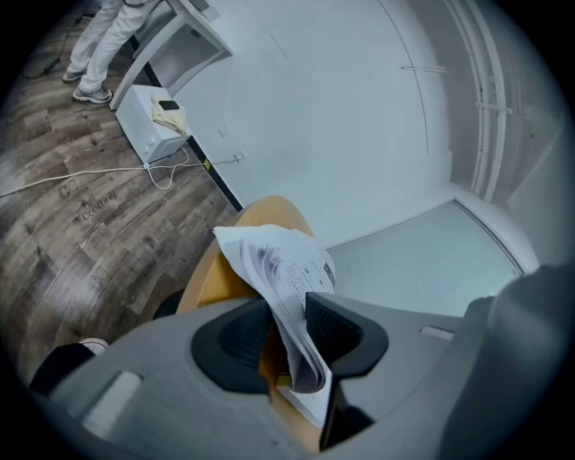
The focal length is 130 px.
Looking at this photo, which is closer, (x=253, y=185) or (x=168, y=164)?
(x=168, y=164)

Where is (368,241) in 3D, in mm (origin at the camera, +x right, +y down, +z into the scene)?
(806, 123, 1198)

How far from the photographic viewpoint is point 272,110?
0.86 metres

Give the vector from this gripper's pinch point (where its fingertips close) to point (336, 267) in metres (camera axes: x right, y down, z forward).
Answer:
(0.451, 0.300, 1.057)

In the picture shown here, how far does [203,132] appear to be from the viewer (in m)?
0.94

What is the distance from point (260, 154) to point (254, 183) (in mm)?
273

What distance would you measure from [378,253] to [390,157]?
35.87 inches

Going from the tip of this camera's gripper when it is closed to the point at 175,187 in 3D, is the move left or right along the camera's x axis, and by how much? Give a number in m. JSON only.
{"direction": "left", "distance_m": 0.801}

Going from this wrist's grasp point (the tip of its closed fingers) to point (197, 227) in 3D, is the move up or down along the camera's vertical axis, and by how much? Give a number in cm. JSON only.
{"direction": "up", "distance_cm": 5.9}

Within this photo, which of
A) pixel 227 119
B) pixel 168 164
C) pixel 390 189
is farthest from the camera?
pixel 390 189

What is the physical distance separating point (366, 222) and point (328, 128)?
1015 mm

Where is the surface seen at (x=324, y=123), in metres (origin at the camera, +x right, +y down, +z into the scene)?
(0.310, -0.842, 0.903)

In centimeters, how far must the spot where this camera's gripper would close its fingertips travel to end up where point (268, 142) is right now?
119.6

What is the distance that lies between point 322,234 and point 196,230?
1.25 meters

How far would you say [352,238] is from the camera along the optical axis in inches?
50.73

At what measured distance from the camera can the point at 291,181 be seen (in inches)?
47.76

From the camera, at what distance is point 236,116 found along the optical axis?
0.87 m

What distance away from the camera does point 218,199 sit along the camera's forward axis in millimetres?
1180

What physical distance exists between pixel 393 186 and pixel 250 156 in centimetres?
144.8

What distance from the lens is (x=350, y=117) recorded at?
0.85 meters

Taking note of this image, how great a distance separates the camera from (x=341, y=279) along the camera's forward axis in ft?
3.48

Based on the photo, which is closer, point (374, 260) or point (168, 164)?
point (168, 164)

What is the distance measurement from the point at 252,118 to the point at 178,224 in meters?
0.97

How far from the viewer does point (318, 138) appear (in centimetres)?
97.8

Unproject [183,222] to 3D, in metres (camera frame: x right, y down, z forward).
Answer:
(-0.688, -0.042, 0.788)

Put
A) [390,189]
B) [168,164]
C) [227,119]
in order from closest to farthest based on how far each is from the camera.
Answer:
1. [168,164]
2. [227,119]
3. [390,189]

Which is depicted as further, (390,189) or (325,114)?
(390,189)
